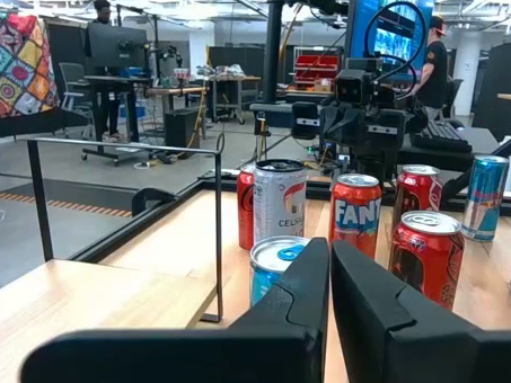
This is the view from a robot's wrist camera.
Q: If the camera focused exactly on the red Coke can located at column 244, row 185, would the red cola can located at column 426, row 245 be blurred because it lies in front of the focus or behind the focus?
A: in front of the focus
Q: Sweeping your eyes across the image from right to left, which do you reach first, the red cola can located at column 426, row 245 or the red Coke can located at column 244, row 185?
A: the red cola can
Q: If the photo were flipped upside down, which of the red Coke can located at column 244, row 185 or the red cola can located at column 426, row 245 would end up nearer the bottom edge?
A: the red Coke can
Q: A rope from the camera is just long enough to reach the red cola can located at column 426, row 245. Would it reach the red Coke can located at column 244, row 185 too?
A: no
Q: If the image is turned a quarter turn counterclockwise, does the red cola can located at column 426, row 245 end up higher or lower than the red Coke can located at column 244, row 185?
A: higher
